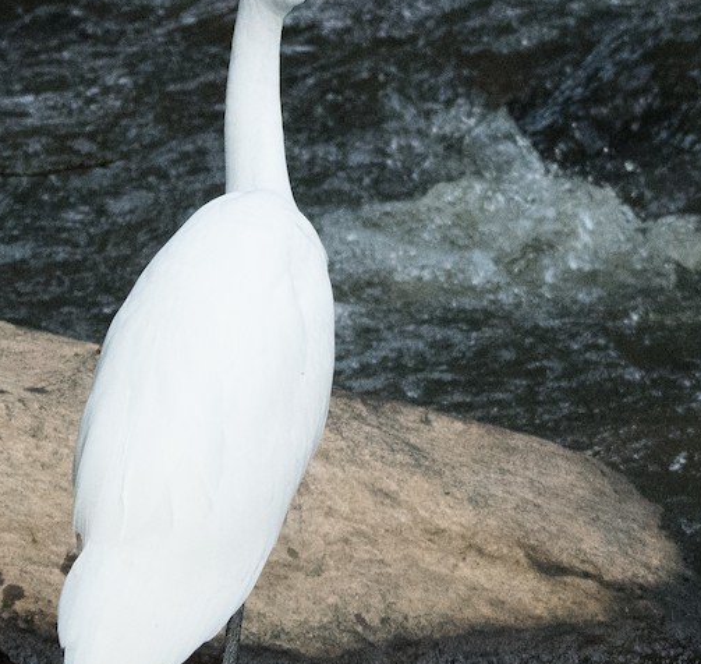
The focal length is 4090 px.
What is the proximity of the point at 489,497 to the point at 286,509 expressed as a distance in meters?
1.46

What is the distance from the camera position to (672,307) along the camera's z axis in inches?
408

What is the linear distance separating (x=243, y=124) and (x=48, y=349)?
1.42 metres

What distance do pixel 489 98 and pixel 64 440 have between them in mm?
5486

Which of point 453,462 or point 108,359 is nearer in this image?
point 108,359

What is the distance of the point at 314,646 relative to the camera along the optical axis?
725 centimetres

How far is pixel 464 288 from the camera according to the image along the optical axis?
10.5 meters

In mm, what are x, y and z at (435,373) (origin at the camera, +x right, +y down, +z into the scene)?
(201, 97, 9692)

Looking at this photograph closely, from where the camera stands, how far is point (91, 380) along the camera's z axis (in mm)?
7740

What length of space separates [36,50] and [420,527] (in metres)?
6.19

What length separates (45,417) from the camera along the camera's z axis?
7289 millimetres

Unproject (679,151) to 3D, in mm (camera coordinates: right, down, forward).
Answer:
(961, -528, 12009)

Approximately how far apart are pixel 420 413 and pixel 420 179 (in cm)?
359

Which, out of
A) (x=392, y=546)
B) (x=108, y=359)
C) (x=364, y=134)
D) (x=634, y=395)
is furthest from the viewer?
(x=364, y=134)

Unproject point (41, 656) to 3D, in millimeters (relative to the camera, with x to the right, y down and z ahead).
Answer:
(-533, 559, 7056)

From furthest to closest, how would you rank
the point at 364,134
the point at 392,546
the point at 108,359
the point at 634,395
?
the point at 364,134
the point at 634,395
the point at 392,546
the point at 108,359

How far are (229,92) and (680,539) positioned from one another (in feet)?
5.79

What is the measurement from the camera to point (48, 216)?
37.0ft

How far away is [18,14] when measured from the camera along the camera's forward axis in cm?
1380

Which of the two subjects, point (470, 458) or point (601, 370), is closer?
point (470, 458)

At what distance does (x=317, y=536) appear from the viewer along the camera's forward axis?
735 centimetres

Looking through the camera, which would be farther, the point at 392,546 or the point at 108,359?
the point at 392,546

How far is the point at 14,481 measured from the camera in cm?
708
